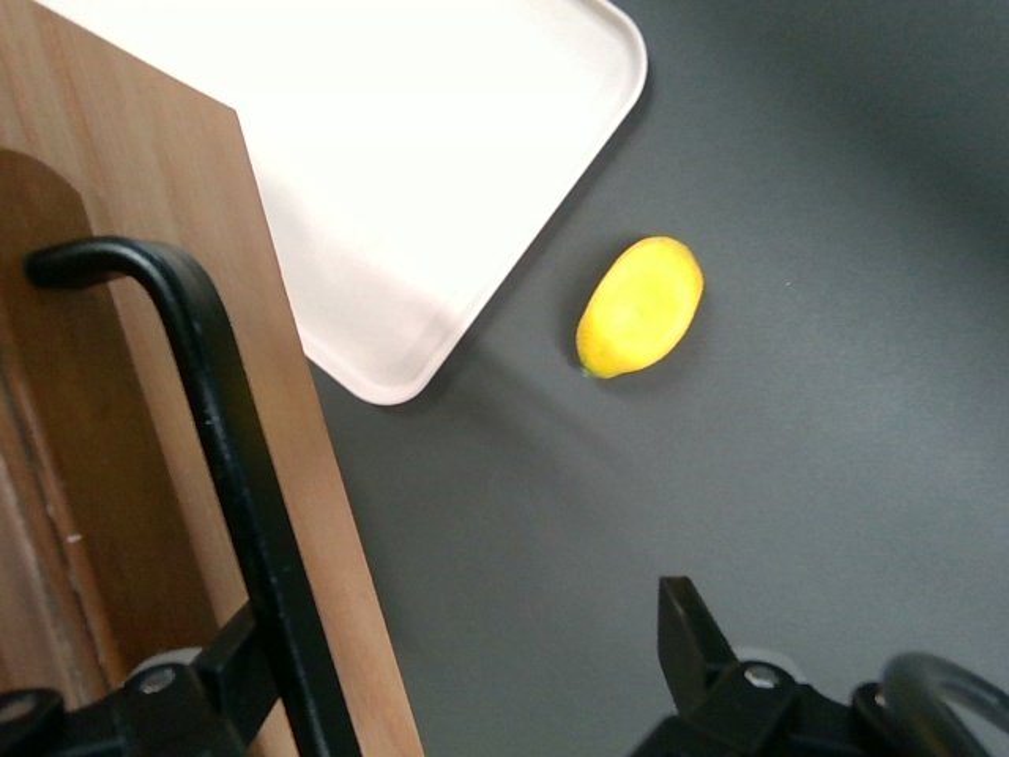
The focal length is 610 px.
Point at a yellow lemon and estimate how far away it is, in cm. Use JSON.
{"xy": [640, 305], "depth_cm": 32.8}
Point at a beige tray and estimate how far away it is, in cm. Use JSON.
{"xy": [424, 175], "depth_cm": 37.1}
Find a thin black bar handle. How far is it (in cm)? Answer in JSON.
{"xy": [223, 458], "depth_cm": 11.5}
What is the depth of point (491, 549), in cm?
40.4
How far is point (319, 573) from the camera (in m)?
0.191
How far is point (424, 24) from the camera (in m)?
0.358
